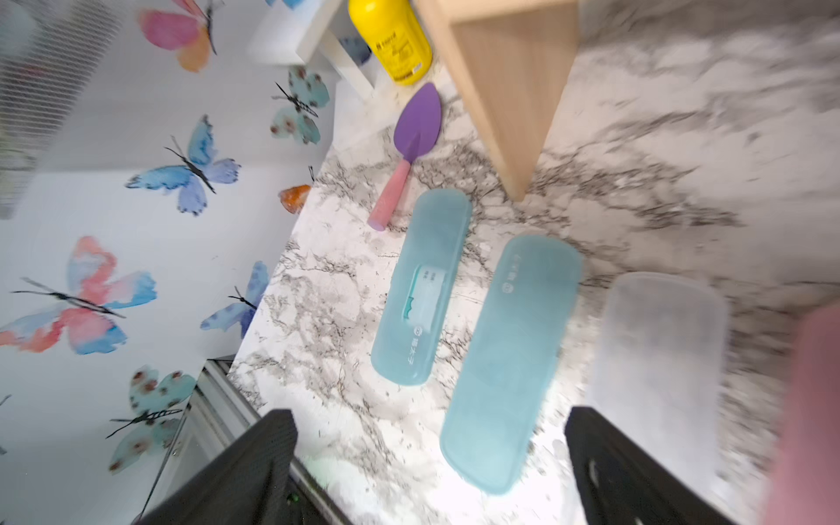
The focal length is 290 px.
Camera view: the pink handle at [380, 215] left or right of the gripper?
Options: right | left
left
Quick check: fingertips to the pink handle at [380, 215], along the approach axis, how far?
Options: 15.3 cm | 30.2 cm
30.2 cm
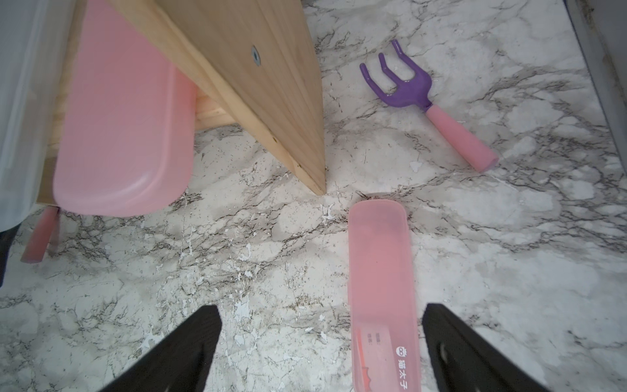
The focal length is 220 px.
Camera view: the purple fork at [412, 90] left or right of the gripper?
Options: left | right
right
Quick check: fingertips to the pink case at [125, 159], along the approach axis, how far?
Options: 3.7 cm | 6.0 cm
3.7 cm
